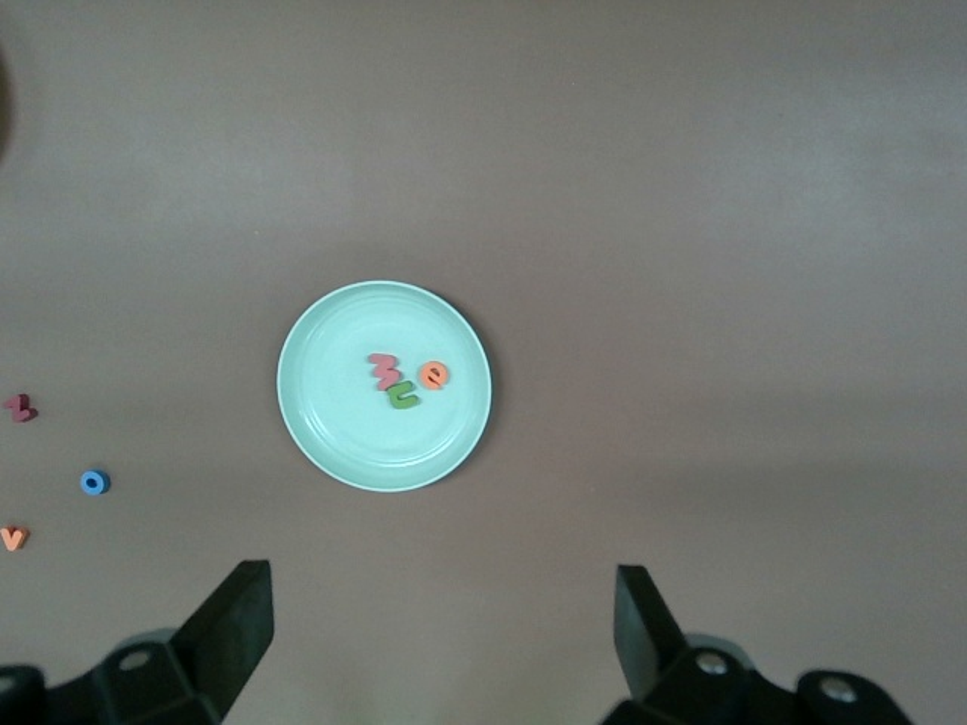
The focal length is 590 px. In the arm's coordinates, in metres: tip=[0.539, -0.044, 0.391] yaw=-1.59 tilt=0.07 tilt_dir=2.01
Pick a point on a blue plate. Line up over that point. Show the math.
Blue plate: at (370, 444)
Going straight down, the gripper lands at: (498, 366)
Offset right in the picture ≈ -0.125 m
Offset up in the picture ≈ -0.076 m
Picture right, in the arm's axes = (cos(yaw), sin(yaw)) = (cos(-1.59), sin(-1.59)) = (-0.019, -1.000)
Picture up, in the arm's axes = (-sin(yaw), cos(yaw)) = (1.000, -0.019)
Move = offset right × picture right + offset up × picture up = -0.125 × (-0.019, -1.000) + (-0.076) × (1.000, -0.019) = (-0.074, 0.126) m
Goal = tip + move = (0.539, -0.044) + (-0.074, 0.126) = (0.465, 0.082) m
Distance to move = √((-0.074)² + 0.126²) = 0.146 m
Lined up to begin with (within 0.02 m)? 0.146 ≥ 0.02, so no
